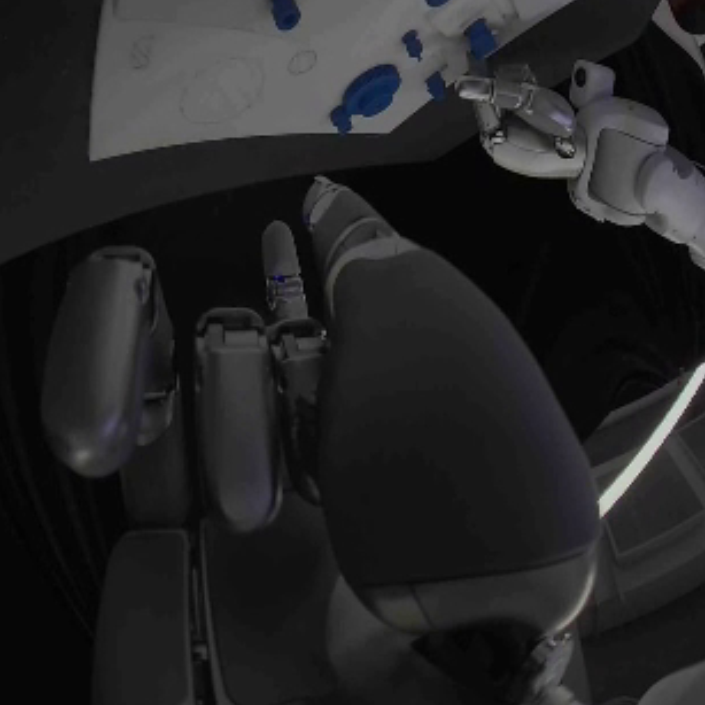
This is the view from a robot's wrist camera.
The estimated depth of point [196, 60] from the camera is 13.0 centimetres.
The estimated depth of point [189, 161] from the camera is 23.3 centimetres.
The estimated depth of point [405, 35] from the camera is 19.4 centimetres.
The estimated depth of point [630, 281] from the camera is 86.6 centimetres.
The estimated depth of point [272, 28] from the camera is 12.2 centimetres.
The estimated depth of point [127, 102] from the camera is 12.6 centimetres.
Going straight from point [630, 281] to point [515, 51] covers 102.3 centimetres.
